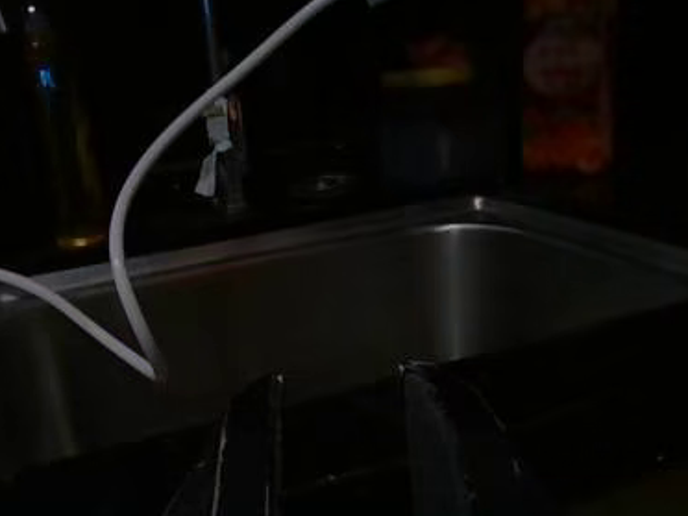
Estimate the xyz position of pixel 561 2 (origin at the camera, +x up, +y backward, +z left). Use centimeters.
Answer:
(24.9, -76.1, -21.1)

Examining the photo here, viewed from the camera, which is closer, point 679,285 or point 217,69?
point 679,285

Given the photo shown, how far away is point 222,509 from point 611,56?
30.60 inches

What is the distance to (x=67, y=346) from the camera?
64.9 centimetres

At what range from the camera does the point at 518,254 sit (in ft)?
2.399

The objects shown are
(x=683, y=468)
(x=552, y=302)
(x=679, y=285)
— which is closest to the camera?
(x=683, y=468)

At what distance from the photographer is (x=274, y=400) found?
9.6cm

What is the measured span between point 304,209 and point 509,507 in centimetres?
71.4

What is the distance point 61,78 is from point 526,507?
67.8 cm

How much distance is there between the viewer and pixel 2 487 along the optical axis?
0.288m

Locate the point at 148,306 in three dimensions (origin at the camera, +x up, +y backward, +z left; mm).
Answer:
(-44, -687, 181)

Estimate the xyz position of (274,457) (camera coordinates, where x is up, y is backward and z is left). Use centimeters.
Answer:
(-2.2, -8.3, 0.8)

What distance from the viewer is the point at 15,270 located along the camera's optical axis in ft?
2.202

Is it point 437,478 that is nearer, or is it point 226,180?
point 437,478

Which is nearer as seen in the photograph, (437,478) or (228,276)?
(437,478)

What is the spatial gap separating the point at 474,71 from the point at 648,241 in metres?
0.294

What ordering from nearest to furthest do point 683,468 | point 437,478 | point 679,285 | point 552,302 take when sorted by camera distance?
point 437,478
point 683,468
point 679,285
point 552,302

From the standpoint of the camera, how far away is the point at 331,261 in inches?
29.63

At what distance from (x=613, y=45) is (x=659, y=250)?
0.864 ft

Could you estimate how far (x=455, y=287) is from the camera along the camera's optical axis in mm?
782

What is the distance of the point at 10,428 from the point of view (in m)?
0.567

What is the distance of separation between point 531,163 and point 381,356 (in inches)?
10.11

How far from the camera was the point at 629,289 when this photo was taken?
0.614m
